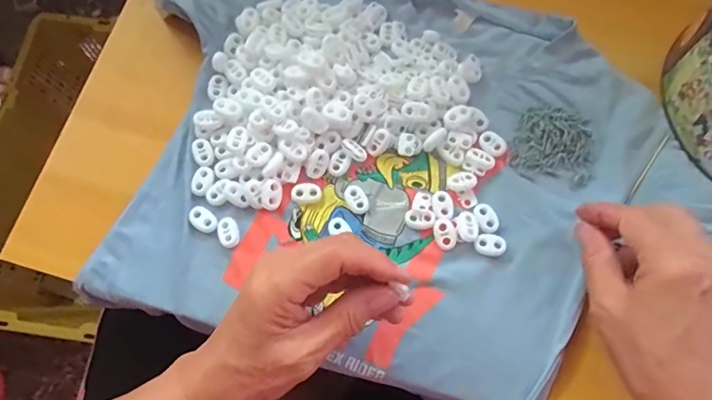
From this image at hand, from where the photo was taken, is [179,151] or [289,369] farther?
[179,151]

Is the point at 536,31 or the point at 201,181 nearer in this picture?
the point at 201,181

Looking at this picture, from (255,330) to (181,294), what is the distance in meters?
0.110

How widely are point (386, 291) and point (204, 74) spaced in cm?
22.8

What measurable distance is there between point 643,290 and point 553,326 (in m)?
0.079

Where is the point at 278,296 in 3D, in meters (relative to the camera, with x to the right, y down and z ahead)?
(-0.041, 0.051, 0.245)

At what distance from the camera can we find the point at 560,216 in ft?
1.119

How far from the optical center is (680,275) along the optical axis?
0.801ft

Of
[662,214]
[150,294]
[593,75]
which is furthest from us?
[593,75]

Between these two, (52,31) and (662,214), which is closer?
(662,214)

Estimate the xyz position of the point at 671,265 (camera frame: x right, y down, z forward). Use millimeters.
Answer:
(170, 35, 250)

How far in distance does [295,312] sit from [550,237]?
197 millimetres

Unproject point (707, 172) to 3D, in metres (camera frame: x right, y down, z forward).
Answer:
(0.263, -0.021, 0.346)

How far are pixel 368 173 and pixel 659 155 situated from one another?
22.2 cm

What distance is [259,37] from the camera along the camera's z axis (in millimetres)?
365

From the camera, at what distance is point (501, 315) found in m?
0.327

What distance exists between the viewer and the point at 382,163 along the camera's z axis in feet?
1.173

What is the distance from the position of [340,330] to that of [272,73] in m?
0.211

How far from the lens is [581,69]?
37.1 centimetres

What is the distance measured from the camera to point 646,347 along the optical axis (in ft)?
0.808

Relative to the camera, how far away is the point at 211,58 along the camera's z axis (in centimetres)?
36.5

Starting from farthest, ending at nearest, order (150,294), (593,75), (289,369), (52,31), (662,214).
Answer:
1. (52,31)
2. (593,75)
3. (150,294)
4. (662,214)
5. (289,369)

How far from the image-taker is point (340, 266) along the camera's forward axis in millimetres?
248
